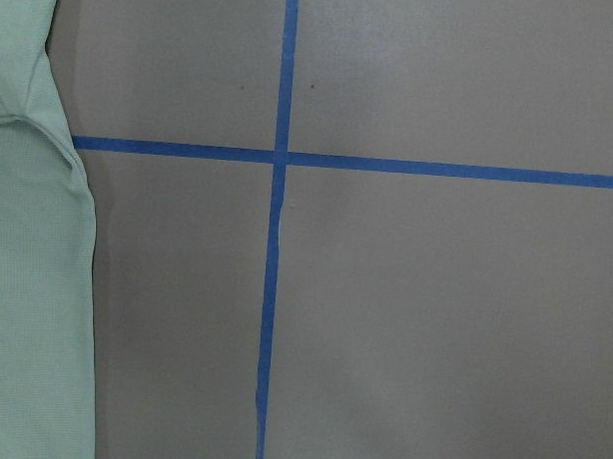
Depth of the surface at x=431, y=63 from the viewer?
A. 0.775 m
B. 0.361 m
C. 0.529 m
B. 0.361 m
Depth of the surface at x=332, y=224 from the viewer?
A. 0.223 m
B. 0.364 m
B. 0.364 m
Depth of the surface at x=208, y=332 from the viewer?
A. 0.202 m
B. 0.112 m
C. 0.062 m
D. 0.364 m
D. 0.364 m
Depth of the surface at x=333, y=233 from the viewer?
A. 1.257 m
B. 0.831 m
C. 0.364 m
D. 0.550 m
C. 0.364 m
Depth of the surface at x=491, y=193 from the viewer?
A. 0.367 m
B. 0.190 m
A. 0.367 m
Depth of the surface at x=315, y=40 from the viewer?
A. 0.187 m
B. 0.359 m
B. 0.359 m
